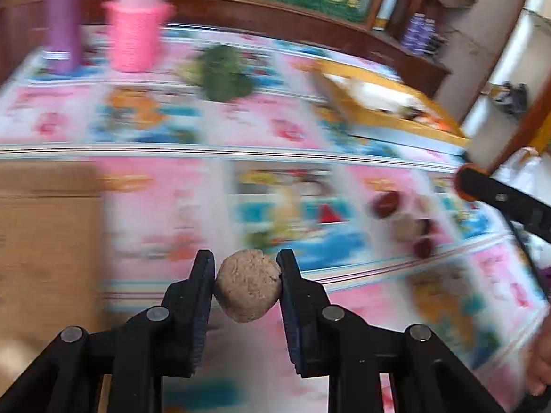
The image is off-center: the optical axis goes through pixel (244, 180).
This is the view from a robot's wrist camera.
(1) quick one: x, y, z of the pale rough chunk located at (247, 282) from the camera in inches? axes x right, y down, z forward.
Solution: 0.0, 1.4, 4.0
